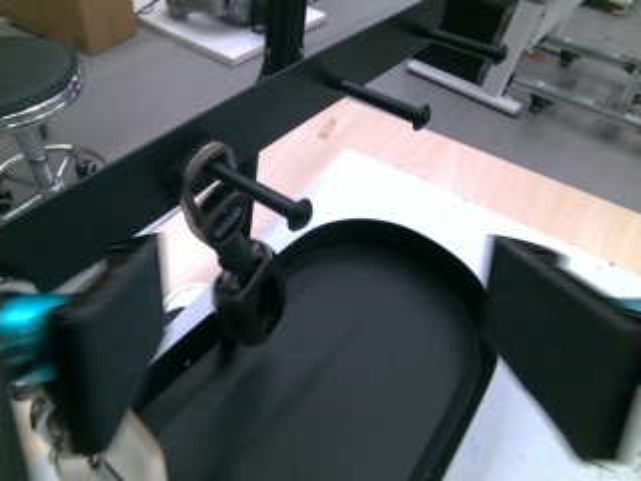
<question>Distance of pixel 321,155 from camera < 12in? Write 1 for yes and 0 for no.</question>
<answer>0</answer>
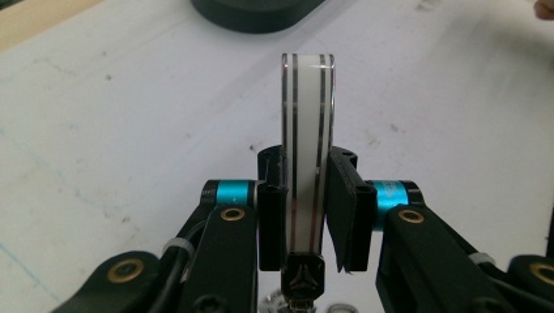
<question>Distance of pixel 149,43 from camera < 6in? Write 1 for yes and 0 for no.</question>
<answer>0</answer>
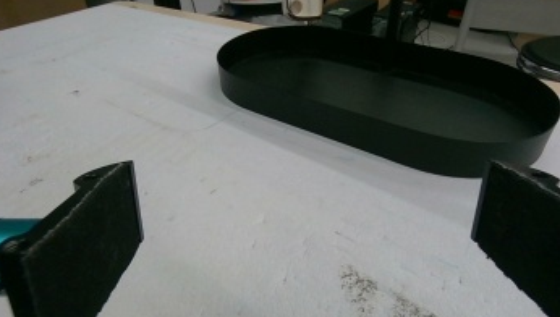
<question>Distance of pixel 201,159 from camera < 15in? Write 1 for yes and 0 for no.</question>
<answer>1</answer>
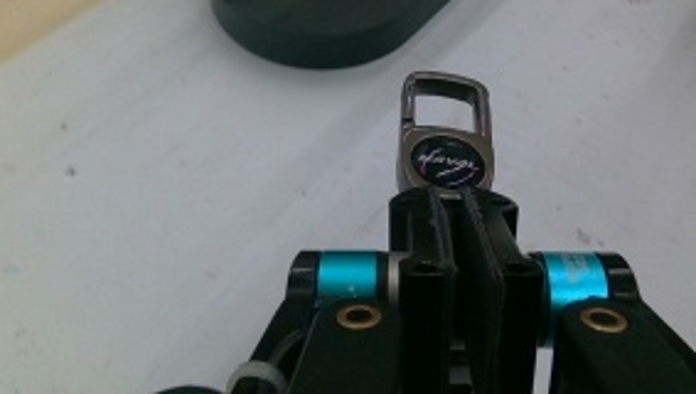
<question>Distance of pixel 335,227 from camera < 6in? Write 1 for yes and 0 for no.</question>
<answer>0</answer>
